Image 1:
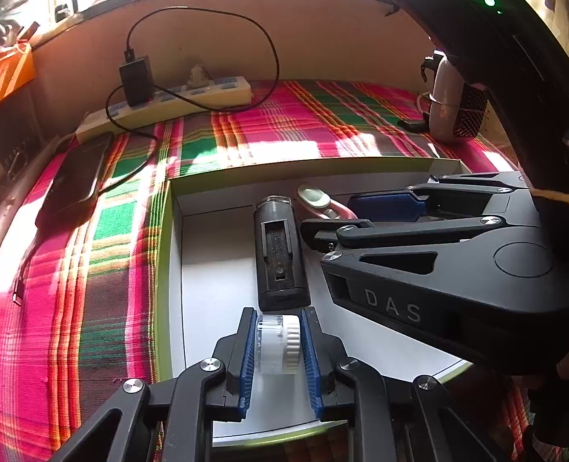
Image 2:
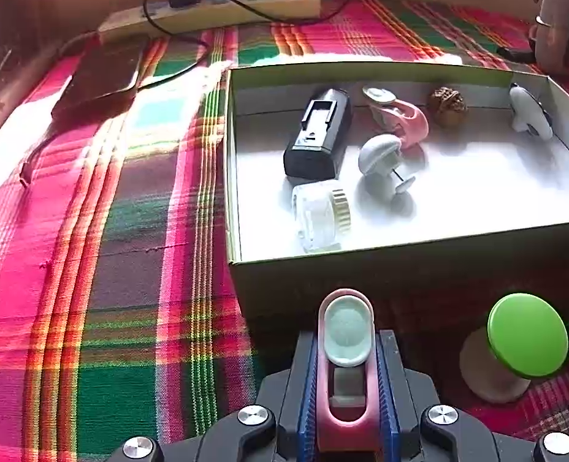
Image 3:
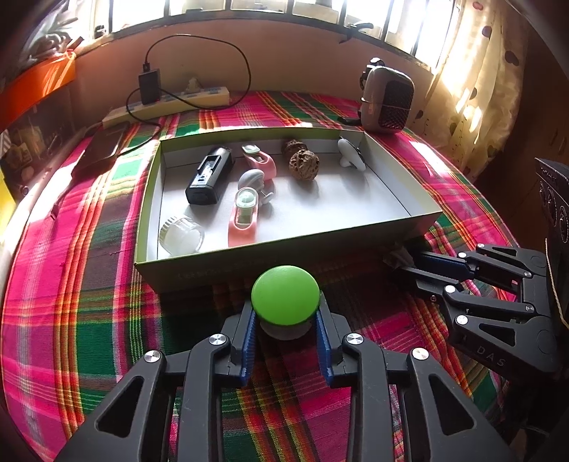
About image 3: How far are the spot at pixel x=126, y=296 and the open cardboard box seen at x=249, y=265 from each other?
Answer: Looks like 9.1 cm.
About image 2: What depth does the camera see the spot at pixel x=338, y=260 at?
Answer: That's 12.5 cm.
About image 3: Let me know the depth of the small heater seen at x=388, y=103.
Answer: It's about 29.2 cm away.
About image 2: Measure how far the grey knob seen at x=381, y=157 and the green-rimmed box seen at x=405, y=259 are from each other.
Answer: Around 6.8 cm, point to point.
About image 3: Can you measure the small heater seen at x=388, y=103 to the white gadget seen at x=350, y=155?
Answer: 19.6 cm
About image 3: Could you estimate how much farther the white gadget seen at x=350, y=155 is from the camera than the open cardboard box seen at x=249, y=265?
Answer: By about 8.8 cm.
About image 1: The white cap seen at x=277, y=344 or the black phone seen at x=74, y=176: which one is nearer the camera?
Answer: The closer one is the white cap.
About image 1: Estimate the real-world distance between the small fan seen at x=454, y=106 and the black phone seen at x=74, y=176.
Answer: I'd say 44.6 cm.
